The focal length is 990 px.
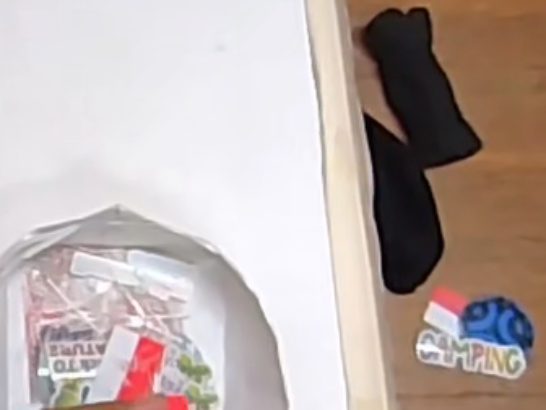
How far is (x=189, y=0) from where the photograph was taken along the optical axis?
0.62 metres

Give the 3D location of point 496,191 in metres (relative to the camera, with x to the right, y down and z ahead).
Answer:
(0.164, -0.011, 0.818)

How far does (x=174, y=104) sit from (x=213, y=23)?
0.06 meters

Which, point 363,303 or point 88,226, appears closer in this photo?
point 88,226

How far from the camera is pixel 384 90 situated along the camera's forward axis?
81.8cm

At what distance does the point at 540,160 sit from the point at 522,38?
10.4 centimetres

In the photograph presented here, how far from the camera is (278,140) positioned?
0.61 metres

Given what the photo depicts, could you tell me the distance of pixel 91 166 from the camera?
0.58 m

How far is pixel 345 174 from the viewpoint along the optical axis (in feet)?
2.01

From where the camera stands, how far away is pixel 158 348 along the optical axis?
0.55 metres

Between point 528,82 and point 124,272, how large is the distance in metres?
0.43

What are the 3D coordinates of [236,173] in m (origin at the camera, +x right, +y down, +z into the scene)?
(-0.023, -0.019, 0.597)

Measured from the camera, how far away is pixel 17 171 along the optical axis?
56.5 cm

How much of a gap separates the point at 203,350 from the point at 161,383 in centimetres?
3.2

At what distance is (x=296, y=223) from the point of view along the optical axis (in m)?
0.59

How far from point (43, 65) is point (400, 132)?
321 millimetres

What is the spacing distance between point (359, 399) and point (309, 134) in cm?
15.6

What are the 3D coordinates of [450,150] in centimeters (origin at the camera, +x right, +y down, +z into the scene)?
(12.8, -4.1, 79.8)

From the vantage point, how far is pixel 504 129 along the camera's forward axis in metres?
0.83
